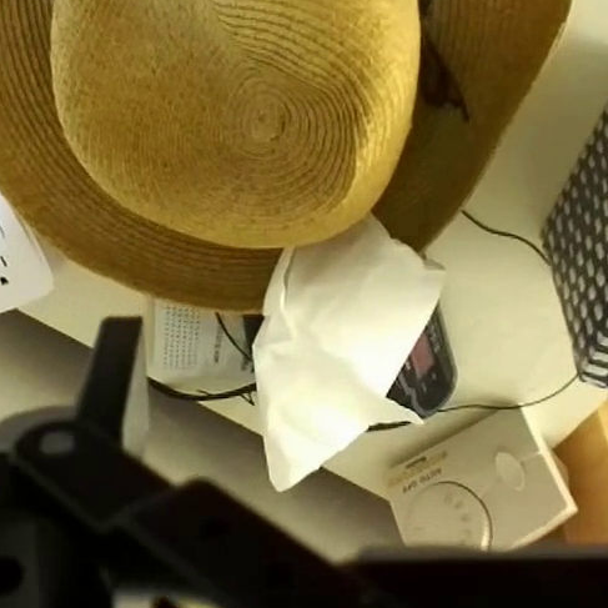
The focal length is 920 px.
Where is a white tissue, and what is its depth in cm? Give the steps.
Position in the image: (353, 290)
Edges: (255, 341), (400, 367)
Size in the image = √((400 − 255)² + (367 − 341)²) = 147 px
Physical size ≈ 7.5 cm
Distance = focal length × physical size ÷ size in the image = 920 × 7.5 ÷ 147 = 46.9 cm
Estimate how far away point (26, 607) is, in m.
0.12
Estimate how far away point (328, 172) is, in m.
0.38
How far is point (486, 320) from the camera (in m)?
0.54
